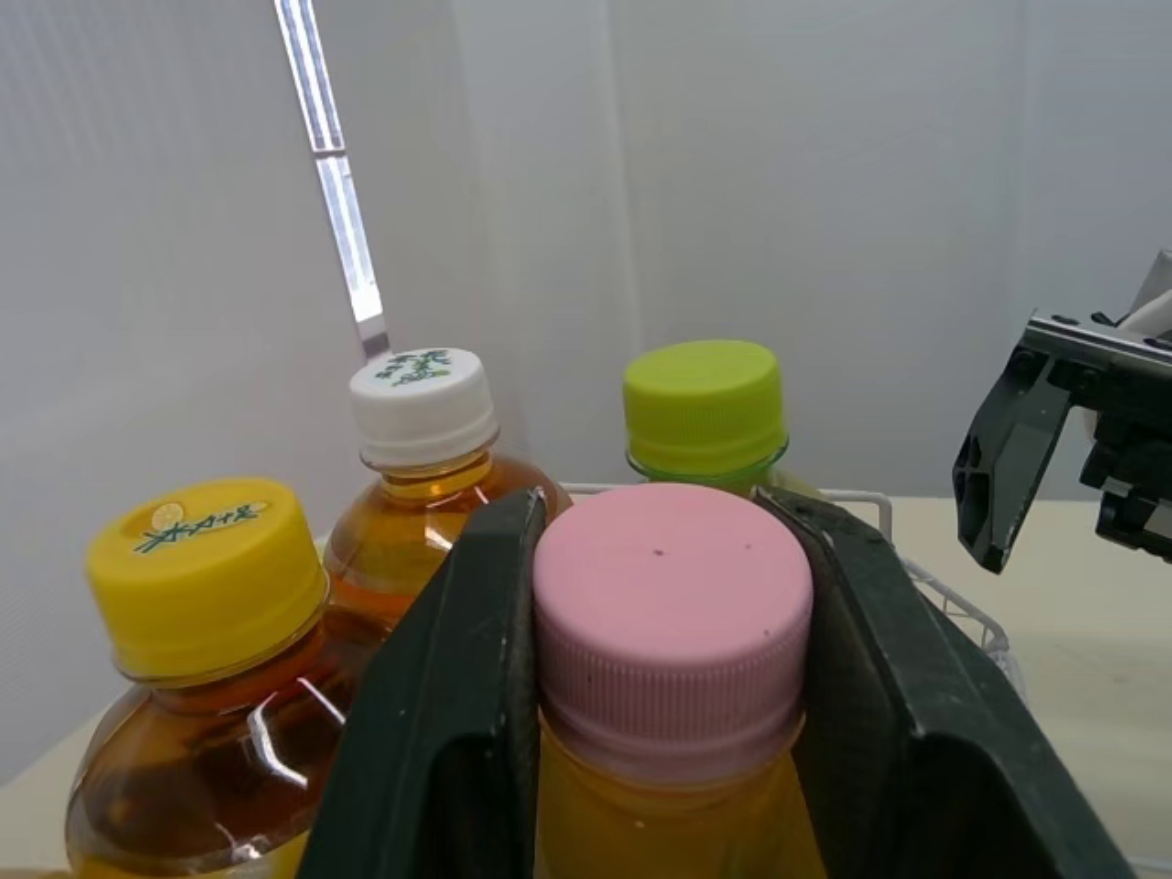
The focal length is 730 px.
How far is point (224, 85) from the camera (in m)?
0.678
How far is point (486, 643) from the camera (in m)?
0.064
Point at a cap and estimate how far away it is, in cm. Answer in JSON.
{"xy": [672, 590], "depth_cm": 7.5}
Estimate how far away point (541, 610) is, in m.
0.075
